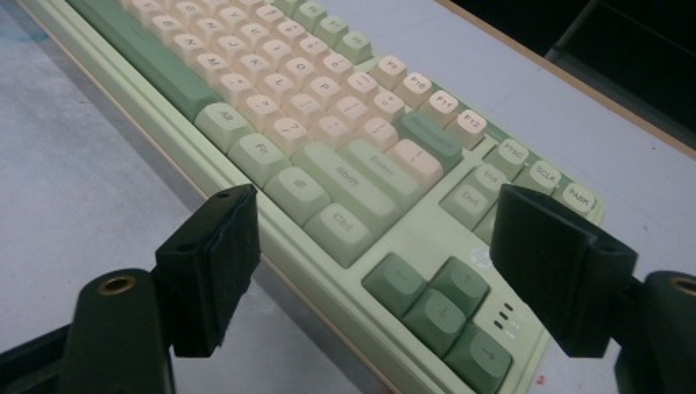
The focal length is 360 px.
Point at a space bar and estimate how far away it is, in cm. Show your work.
Position in the image: (173, 77)
Edges: (132, 63), (155, 39)
Apparent size = sqrt((155 - 132)**2 + (63 - 39)**2) = 33 px
Physical size ~ 1.6 cm
Depth = focal length * physical size / apparent size = 360 * 1.6 / 33 = 17.5 cm
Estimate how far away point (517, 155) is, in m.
0.184
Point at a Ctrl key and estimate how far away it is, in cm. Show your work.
Position in the image: (334, 227)
Edges: (320, 212), (360, 253)
Apparent size = sqrt((360 - 320)**2 + (253 - 212)**2) = 57 px
Physical size ~ 2.2 cm
Depth = focal length * physical size / apparent size = 360 * 2.2 / 57 = 13.9 cm
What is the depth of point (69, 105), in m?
0.170
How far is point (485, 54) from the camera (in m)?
0.359
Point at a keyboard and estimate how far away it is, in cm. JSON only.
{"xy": [279, 107], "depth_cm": 17.5}
